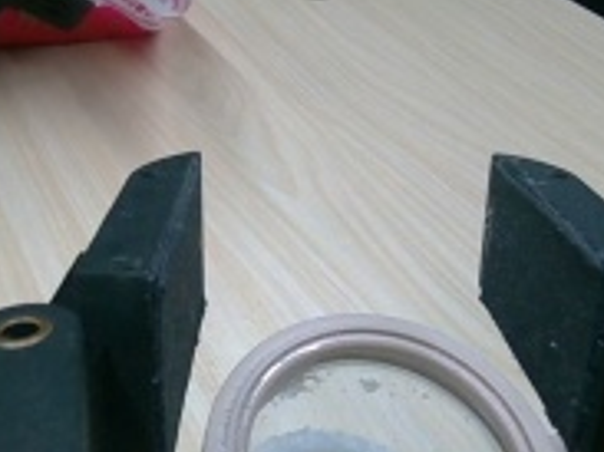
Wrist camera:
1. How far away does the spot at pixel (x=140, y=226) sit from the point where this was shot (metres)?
around 0.081m
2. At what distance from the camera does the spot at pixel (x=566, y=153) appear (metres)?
around 0.428m
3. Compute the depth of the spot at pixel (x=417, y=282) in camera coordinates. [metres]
around 0.331m
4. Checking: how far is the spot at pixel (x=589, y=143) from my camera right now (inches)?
around 17.3in
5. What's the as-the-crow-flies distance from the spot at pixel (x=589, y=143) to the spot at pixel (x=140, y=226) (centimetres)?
around 41.0cm
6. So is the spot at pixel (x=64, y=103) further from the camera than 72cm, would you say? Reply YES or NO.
NO
